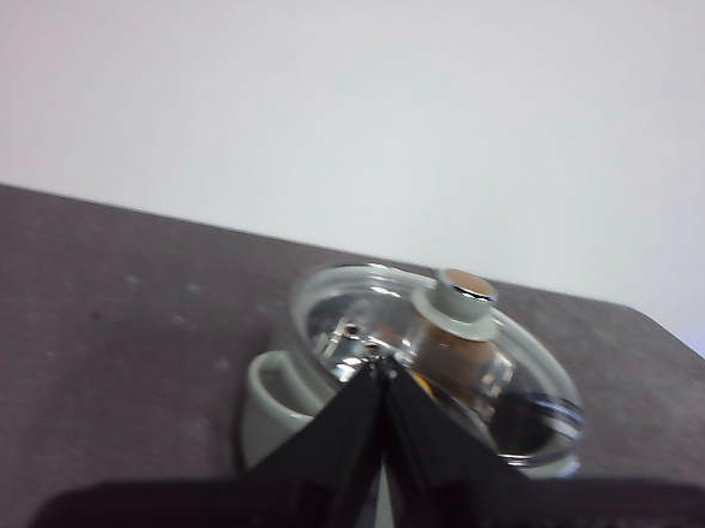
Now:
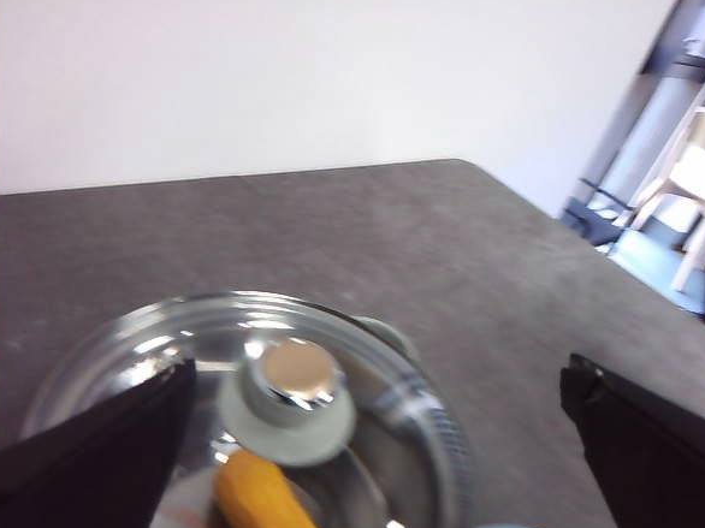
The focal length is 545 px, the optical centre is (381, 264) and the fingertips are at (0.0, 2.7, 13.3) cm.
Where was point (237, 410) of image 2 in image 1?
[425, 303]
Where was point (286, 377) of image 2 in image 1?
[464, 284]
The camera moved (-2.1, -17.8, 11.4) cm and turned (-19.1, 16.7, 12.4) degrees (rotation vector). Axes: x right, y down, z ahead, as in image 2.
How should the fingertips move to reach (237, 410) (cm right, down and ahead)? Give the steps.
In image 1: (425, 303)
Lens distortion: small
Corrected for the turn = (425, 303) rotated by (19.1, -16.7, -12.4) degrees = (250, 124)
Parallax in y = 124 - 410 = -286 px
Pixels from centre = 124 - 264 = -140 px
Depth = (focal length × move down - pixels from centre × move ahead) / parallax = (545 × (-17.8) - (-140) × 11.4) / (-286) = (-9701 - (-1596)) / (-286) = -8105 / (-286) = 28.3 cm
Right of the camera = (x - centre x) × depth / focal length = (237 - 381) × 28.3 / 545 = -7.5 cm
Down from the camera = (y - centre y) × depth / focal length = (410 - 264) × 28.3 / 545 = 7.6 cm
Offset = (right, down, depth) - fingertips = (-7.5, 7.6, 28.3) - (0.0, 2.7, 13.3) = (-7.5, 4.9, 15.0) cm
Between the fingers? no
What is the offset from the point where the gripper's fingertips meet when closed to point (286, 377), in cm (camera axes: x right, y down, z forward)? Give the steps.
In image 1: (464, 284)
Lens distortion: small
Corrected for the turn = (464, 284) rotated by (19.1, -16.7, -12.4) degrees = (286, 96)
Parallax in y = 96 - 377 = -281 px
Pixels from centre = 96 - 264 = -168 px
Depth = (focal length × move down - pixels from centre × move ahead) / parallax = (545 × (-17.8) - (-168) × 11.4) / (-281) = (-9701 - (-1915.2)) / (-281) = -7785.8 / (-281) = 27.7 cm
Right of the camera = (x - centre x) × depth / focal length = (286 - 381) × 27.7 / 545 = -4.8 cm
Down from the camera = (y - centre y) × depth / focal length = (377 - 264) × 27.7 / 545 = 5.7 cm
Offset = (right, down, depth) - fingertips = (-4.8, 5.7, 27.7) - (0.0, 2.7, 13.3) = (-4.8, 3.0, 14.4) cm
Between the fingers? no
